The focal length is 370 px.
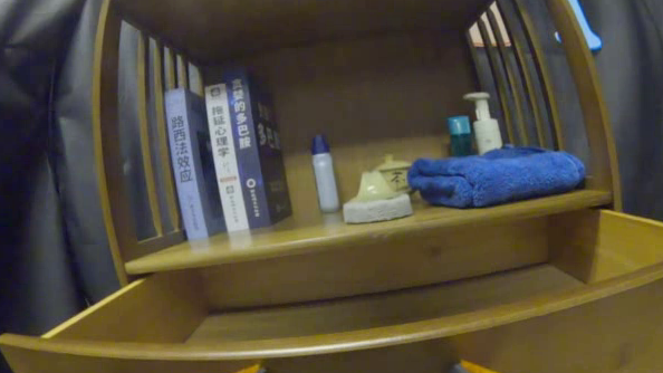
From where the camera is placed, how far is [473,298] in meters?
0.378

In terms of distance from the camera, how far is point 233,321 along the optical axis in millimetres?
425

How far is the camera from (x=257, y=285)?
0.464 metres

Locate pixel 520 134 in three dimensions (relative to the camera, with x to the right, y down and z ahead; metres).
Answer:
(0.294, -0.103, 0.518)

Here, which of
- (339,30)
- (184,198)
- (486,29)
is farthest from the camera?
(339,30)

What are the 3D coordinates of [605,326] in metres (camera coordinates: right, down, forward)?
(0.134, 0.074, 0.129)

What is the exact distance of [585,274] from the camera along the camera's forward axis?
0.336 m

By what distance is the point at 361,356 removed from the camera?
0.135 metres

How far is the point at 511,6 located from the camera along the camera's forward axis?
0.448 metres

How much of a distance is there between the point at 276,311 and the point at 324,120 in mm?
409

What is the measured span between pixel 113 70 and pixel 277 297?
1.292 ft

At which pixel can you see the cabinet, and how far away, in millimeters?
(352, 262), 455 millimeters

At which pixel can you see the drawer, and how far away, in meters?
(618, 324), 0.128 meters

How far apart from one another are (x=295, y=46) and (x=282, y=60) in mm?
41

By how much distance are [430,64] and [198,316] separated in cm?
64.3

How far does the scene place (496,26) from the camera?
50.9 centimetres

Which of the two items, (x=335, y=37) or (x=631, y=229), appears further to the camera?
(x=335, y=37)

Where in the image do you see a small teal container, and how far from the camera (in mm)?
(459, 135), 586 mm

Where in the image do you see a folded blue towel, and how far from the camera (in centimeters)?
(496, 174), 34.2 centimeters

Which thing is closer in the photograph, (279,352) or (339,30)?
(279,352)

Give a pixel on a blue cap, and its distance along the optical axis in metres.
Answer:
(320, 144), 0.591 metres

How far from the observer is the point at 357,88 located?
677 millimetres
